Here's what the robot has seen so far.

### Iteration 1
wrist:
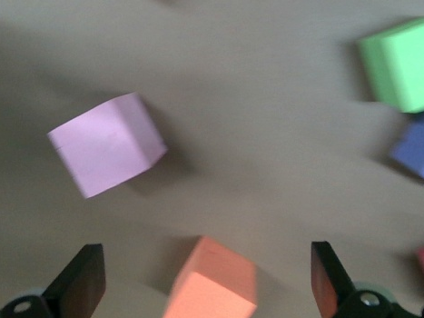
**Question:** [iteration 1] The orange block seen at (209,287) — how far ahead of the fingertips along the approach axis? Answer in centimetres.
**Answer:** 11.9cm


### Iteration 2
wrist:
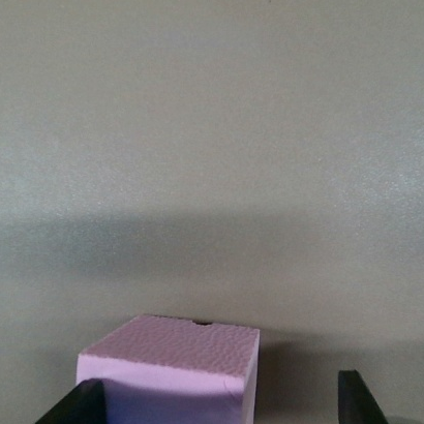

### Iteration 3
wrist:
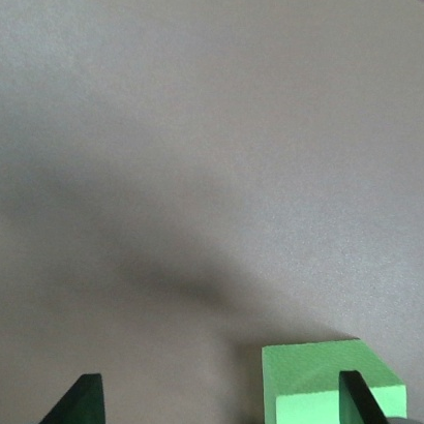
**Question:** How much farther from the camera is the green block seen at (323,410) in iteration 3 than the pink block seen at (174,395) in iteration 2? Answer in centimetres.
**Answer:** 4.3cm


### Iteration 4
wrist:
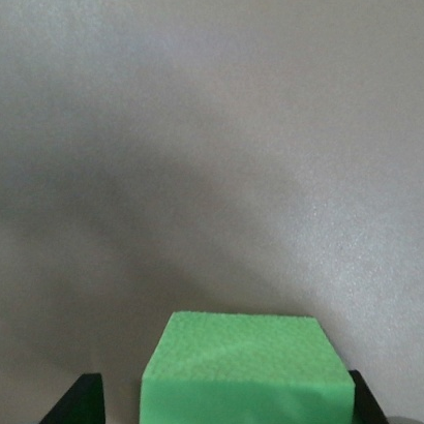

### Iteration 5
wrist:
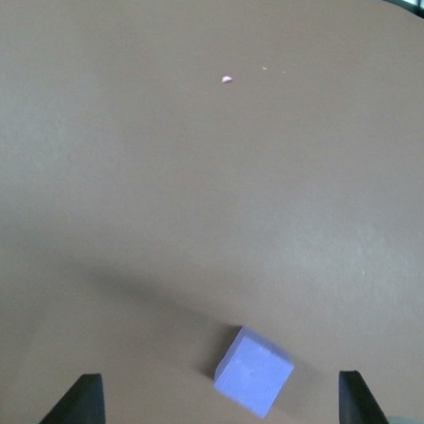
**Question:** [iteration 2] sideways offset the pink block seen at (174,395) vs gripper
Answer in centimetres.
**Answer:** Left 1.4cm

